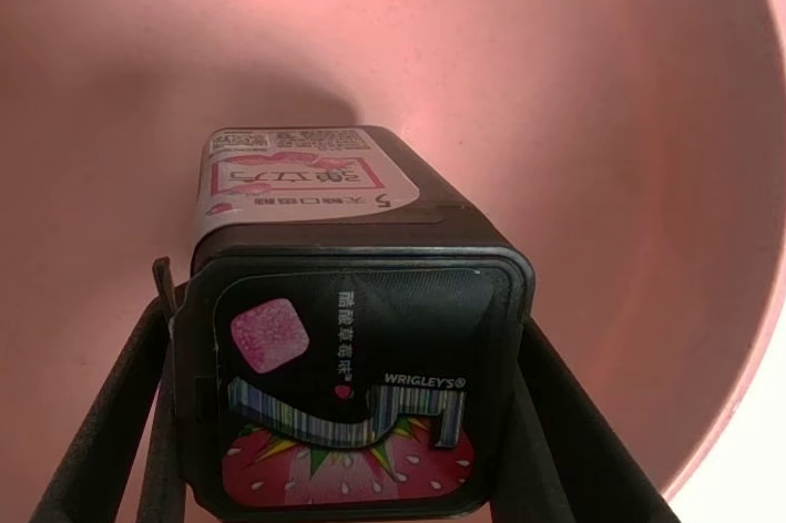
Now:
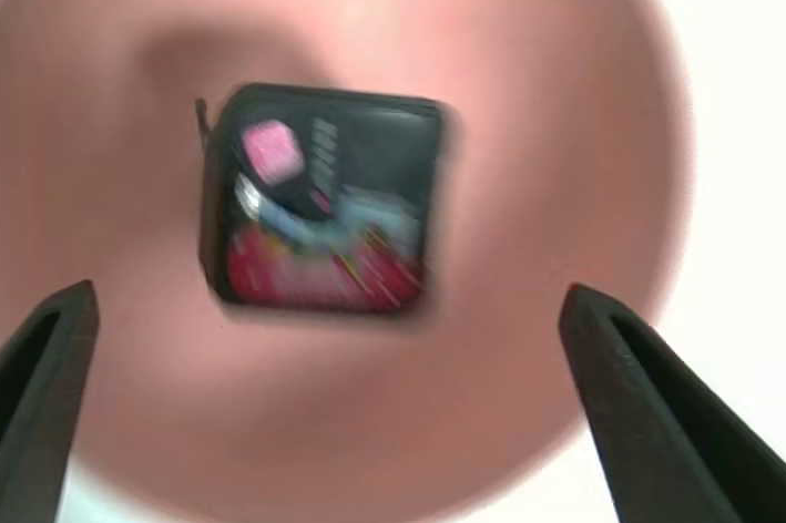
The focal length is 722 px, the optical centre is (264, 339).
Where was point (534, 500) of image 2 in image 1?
out of view
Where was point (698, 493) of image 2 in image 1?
on the gripper
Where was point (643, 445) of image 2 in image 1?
on the gripper
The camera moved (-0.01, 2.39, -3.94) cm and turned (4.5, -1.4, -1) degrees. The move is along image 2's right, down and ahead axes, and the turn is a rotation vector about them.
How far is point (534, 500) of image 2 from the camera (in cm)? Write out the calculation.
Same point in image 1: out of view, so can't triangulate
Depth ≈ 24.3 cm
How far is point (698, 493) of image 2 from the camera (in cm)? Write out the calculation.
Same point in image 1: it moves with the camera, so can't triangulate
Depth ≈ 8.0 cm
